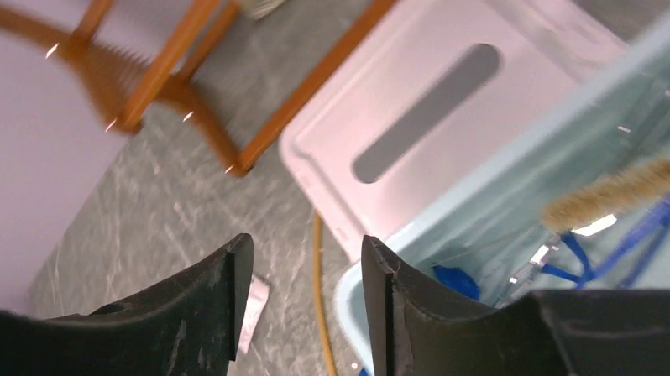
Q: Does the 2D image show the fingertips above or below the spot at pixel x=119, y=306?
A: Above.
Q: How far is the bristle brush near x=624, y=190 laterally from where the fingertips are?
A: Right: 0.210m.
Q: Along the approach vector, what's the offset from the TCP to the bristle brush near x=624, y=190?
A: 0.080m.
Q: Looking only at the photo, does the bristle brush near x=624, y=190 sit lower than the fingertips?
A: No.
